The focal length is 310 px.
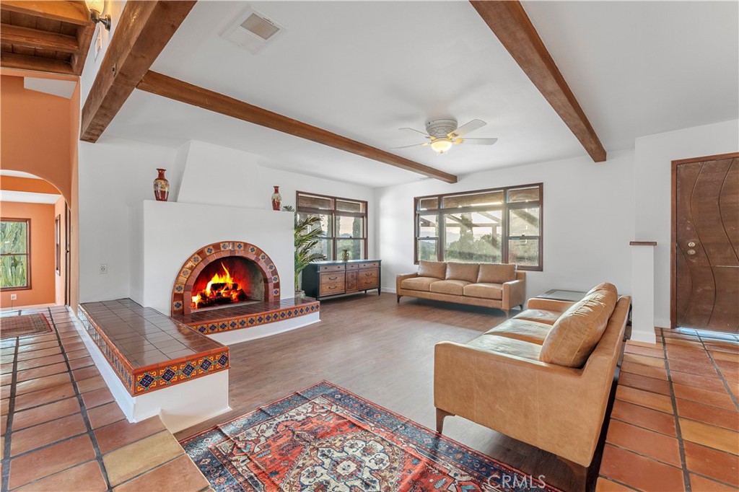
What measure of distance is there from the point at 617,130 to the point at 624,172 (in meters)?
1.23

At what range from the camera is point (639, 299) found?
3383mm

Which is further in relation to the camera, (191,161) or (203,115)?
(191,161)

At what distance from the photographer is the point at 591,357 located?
59.2 inches

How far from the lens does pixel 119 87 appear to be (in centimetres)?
239

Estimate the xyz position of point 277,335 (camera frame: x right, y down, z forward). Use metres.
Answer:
(-1.21, 1.19, 4.10)

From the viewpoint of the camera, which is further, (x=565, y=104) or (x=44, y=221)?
(x=44, y=221)

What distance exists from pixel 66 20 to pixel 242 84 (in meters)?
1.52

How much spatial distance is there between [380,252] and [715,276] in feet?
18.8

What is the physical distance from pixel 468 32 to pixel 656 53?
4.82ft

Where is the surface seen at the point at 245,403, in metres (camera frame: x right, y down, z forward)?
(-0.95, 1.20, 2.37)

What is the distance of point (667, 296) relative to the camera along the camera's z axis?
379cm

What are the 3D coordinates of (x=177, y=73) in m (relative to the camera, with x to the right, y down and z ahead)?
(-1.59, -1.43, 2.58)

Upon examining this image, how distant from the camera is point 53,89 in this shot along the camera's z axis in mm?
4016

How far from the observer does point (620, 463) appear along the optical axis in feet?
4.90

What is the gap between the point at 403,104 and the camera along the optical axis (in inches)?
122

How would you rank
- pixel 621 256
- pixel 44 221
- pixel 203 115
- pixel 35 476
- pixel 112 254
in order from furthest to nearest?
pixel 44 221 > pixel 621 256 > pixel 112 254 > pixel 203 115 > pixel 35 476

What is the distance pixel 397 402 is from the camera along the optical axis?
2.41m

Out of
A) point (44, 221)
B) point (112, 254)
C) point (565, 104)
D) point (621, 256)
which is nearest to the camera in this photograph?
point (565, 104)

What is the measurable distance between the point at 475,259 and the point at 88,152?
21.0ft

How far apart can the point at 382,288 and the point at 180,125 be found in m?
5.46

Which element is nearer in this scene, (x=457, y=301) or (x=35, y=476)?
(x=35, y=476)

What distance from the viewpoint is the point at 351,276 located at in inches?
264
